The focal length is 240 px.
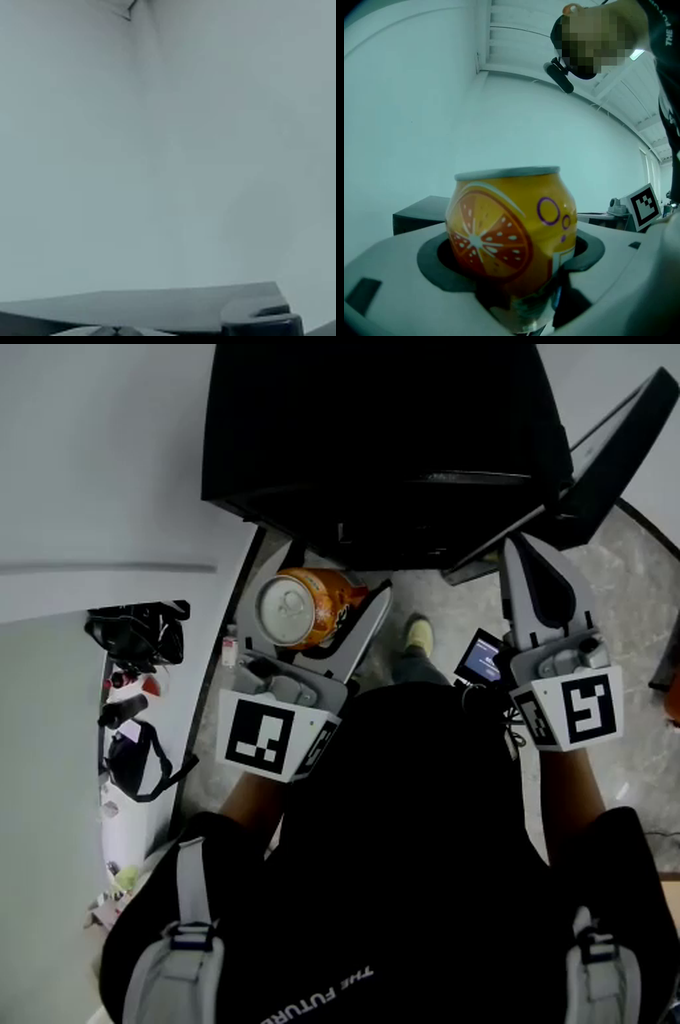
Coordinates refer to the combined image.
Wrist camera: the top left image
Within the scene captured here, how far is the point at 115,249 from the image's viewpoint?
0.862m

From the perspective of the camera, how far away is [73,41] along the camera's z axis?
1.144 meters

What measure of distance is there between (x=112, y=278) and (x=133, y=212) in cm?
28.6

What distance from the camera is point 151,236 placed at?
997mm

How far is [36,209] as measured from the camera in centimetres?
72.3

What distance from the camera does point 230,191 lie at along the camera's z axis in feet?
2.957

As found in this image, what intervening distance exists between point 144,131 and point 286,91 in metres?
0.653

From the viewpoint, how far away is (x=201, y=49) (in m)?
1.119

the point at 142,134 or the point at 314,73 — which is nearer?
the point at 314,73

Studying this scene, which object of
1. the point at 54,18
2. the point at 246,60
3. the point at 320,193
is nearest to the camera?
the point at 320,193

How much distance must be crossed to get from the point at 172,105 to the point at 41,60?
629 millimetres

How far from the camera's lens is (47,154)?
0.826m

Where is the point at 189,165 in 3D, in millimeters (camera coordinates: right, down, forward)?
(92, -11, 1052)

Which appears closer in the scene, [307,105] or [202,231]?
[307,105]

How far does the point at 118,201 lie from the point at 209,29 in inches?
34.19

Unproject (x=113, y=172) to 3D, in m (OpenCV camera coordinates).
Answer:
(-0.222, 0.014, 0.996)

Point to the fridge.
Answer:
[129,317]

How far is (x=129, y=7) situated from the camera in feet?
5.119
